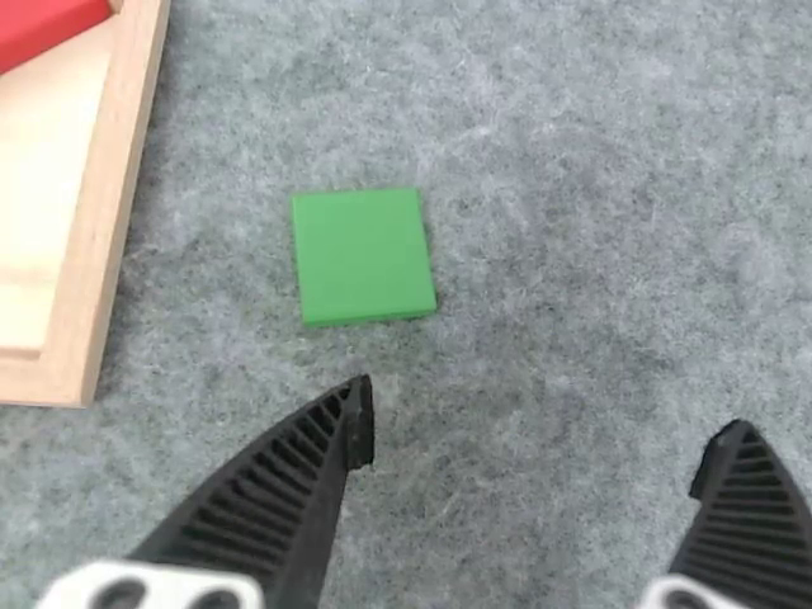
Along the camera's viewing axis, the tray seen at column 80, row 254 is 144mm out.
To fit around the green square seen at column 362, row 254, the fingers should spread 36mm.
Relative to the camera, the green square seen at column 362, row 254 sits at a depth of 156mm.
